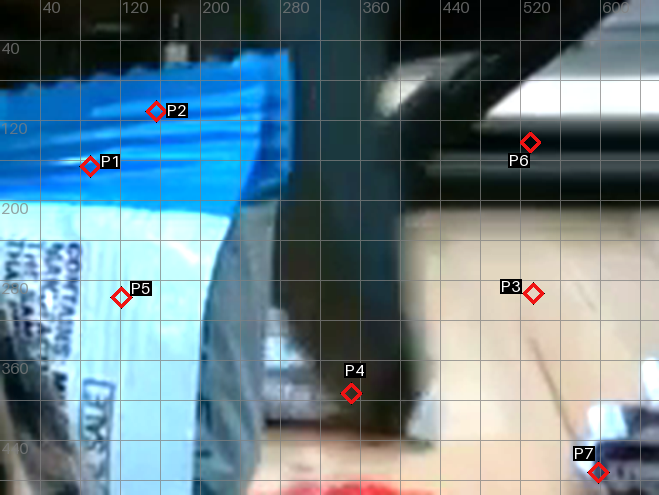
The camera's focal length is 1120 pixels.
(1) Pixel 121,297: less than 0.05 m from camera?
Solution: nope
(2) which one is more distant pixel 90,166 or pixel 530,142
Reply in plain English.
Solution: Pixel 530,142 is further.
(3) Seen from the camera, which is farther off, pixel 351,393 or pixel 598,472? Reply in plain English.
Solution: I'd go with pixel 598,472.
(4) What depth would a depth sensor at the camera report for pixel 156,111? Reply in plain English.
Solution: Roughly 0.097 m.
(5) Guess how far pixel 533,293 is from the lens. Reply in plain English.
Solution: 0.540 m.
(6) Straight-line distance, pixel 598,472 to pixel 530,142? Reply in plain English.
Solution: They're about 0.279 m apart.
